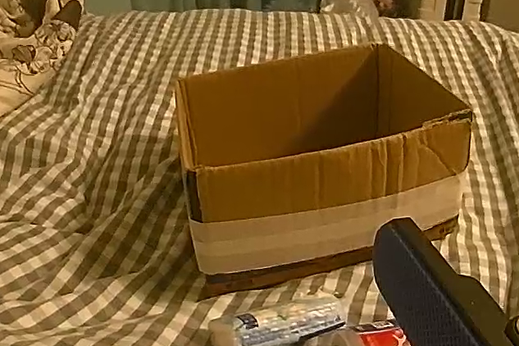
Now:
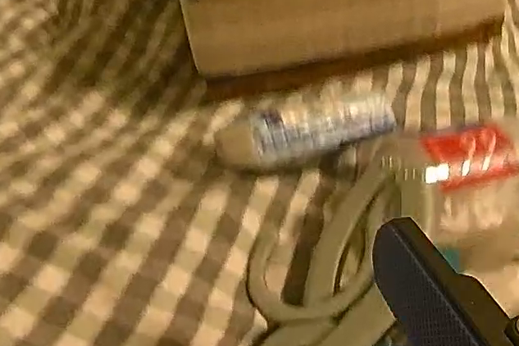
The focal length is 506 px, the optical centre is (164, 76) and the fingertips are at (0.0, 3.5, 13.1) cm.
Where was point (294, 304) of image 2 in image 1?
out of view
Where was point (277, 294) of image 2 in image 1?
out of view
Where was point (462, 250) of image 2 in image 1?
out of view
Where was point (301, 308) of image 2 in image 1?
out of view
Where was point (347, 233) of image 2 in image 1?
out of view
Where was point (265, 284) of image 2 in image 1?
out of view
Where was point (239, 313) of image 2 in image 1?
out of view
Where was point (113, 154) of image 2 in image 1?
[132, 338]
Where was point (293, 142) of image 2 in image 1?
[265, 339]
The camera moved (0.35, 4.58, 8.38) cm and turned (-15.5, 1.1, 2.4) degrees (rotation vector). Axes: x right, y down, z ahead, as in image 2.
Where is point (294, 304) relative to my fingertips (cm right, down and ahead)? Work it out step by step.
In image 1: out of view, so can't triangulate
Depth ~ 17.9 cm
Right of the camera ~ 5.1 cm
Down from the camera ~ 8.9 cm
Offset = (right, down, depth) - fingertips = (5.1, 8.9, 17.9) - (0.0, 3.5, 13.1) = (5.1, 5.4, 4.8) cm
If I closed now, would that point be between the fingertips? no
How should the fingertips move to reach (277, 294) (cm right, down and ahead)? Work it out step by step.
In image 1: out of view, so can't triangulate
Depth ~ 18.1 cm
Right of the camera ~ 4.4 cm
Down from the camera ~ 8.5 cm
Offset = (right, down, depth) - fingertips = (4.4, 8.5, 18.1) - (0.0, 3.5, 13.1) = (4.4, 5.0, 5.0) cm
If I closed now, would that point be between the fingertips? no
